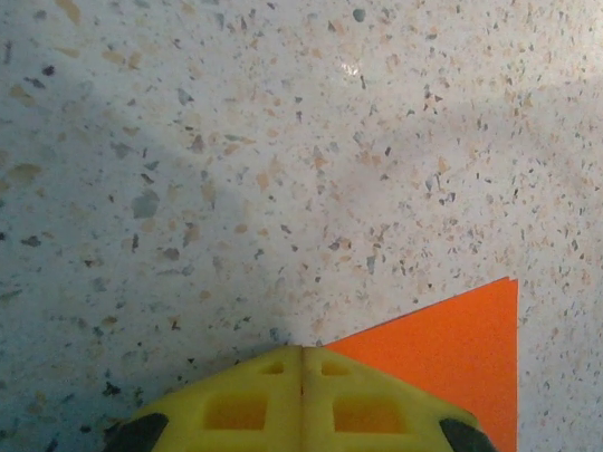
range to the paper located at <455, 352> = 12.7 centimeters
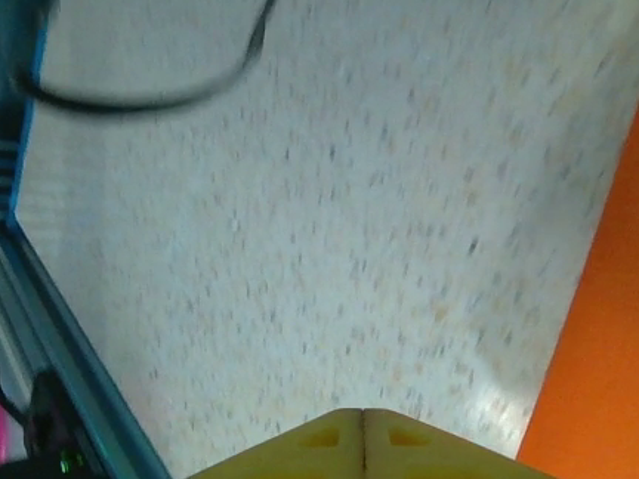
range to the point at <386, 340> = 19.9 centimeters
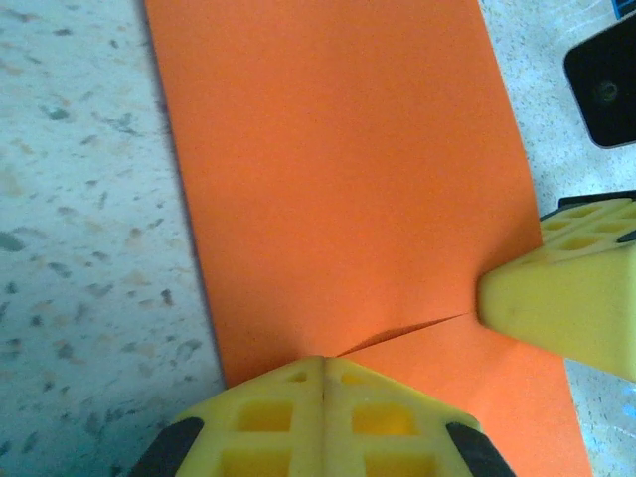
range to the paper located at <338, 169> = 10.6 centimeters
